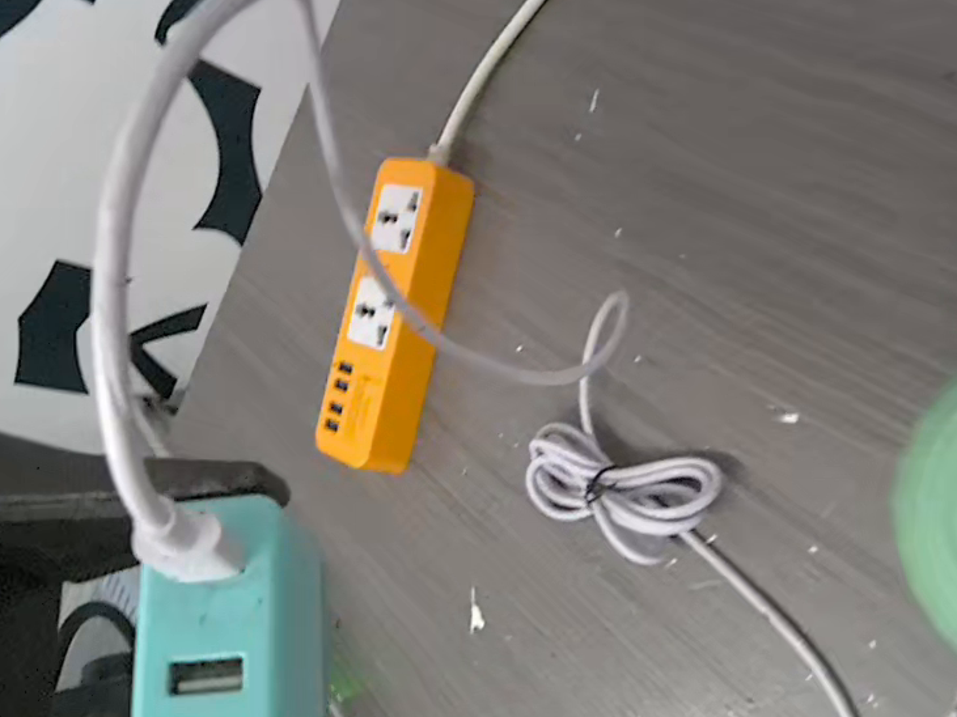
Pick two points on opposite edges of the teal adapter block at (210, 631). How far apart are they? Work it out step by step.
Physical size ≈ 3.3 cm
Opposite edges: (138, 631), (327, 631)
Size in pixels = 327 − 138 = 189 px
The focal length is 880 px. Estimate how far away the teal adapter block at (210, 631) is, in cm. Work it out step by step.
Distance = focal length × physical size ÷ size in pixels = 880 × 3.3 ÷ 189 = 15.4 cm
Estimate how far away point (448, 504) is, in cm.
46.6
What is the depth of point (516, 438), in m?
0.440
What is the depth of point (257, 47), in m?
0.643
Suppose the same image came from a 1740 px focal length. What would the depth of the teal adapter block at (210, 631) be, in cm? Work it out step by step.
Distance = focal length × physical size ÷ size in pixels = 1740 × 3.3 ÷ 189 = 30.4 cm
